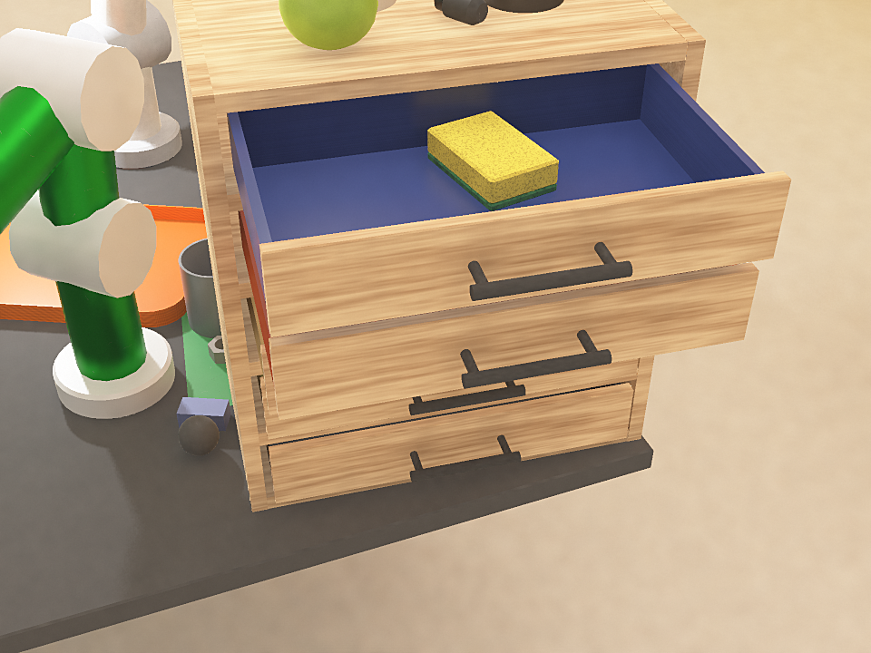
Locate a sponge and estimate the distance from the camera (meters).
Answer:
(492,160), 0.877 meters

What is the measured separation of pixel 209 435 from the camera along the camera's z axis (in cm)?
116.0

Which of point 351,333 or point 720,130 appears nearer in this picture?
point 351,333

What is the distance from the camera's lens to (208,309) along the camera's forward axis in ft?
4.304

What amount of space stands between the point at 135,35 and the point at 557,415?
85.3 centimetres

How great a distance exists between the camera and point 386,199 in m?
0.886

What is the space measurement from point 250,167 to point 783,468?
1.513 meters

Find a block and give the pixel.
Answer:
(205, 409)

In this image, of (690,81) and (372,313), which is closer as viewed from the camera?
(372,313)

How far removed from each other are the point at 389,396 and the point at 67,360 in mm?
570

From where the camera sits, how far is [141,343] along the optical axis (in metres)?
1.232

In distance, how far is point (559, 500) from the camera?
1.991m

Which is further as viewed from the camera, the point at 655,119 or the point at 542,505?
the point at 542,505

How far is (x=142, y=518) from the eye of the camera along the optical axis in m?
1.112

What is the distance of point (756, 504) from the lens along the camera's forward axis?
1.984 meters

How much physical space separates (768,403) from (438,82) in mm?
1510

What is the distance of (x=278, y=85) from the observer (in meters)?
0.853

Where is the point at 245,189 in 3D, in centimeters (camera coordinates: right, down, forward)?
(-13.8, -10.0, 80.4)

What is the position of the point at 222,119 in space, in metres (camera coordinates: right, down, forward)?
(-0.191, -0.186, 0.997)
